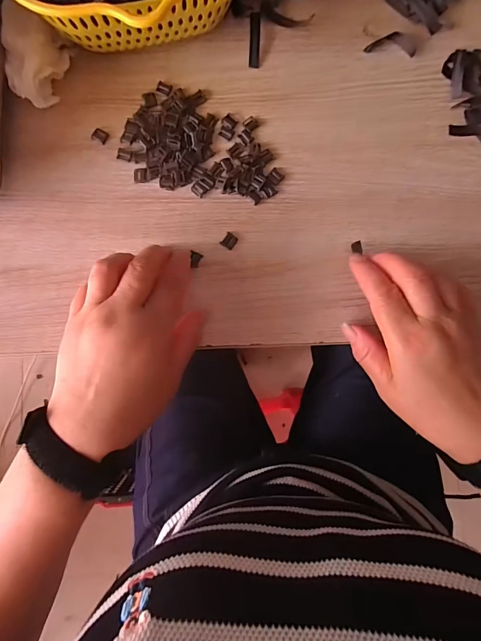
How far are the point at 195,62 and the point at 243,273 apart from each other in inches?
7.64

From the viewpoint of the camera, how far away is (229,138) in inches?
12.63

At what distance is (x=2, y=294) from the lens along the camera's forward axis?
30.7 cm

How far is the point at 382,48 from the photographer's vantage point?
1.081 feet

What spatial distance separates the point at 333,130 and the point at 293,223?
0.091 metres

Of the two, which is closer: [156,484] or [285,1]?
[285,1]

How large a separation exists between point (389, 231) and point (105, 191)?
246 millimetres

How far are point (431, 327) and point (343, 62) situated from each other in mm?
250

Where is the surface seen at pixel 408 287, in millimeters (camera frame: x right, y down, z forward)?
(121, -24, 266)

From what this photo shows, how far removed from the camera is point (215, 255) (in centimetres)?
31.2

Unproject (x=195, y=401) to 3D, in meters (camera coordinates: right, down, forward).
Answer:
(-0.056, 0.102, 0.463)

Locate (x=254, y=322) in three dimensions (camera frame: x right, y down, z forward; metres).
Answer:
(0.012, 0.002, 0.310)

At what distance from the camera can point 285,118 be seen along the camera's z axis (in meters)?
0.323

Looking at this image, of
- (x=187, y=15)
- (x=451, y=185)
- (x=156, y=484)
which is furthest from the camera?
(x=156, y=484)

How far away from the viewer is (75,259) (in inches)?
12.20

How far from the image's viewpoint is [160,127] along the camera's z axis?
314 mm

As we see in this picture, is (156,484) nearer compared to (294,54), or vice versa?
(294,54)

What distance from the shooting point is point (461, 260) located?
1.038 ft

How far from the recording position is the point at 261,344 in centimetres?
30.9

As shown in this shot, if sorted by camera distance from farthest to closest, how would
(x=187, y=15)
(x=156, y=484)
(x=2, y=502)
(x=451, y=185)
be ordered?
(x=156, y=484) > (x=451, y=185) > (x=187, y=15) > (x=2, y=502)

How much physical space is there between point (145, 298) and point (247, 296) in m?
0.092

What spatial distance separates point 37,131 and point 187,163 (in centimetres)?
13.1

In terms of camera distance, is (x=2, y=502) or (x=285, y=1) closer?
(x=2, y=502)
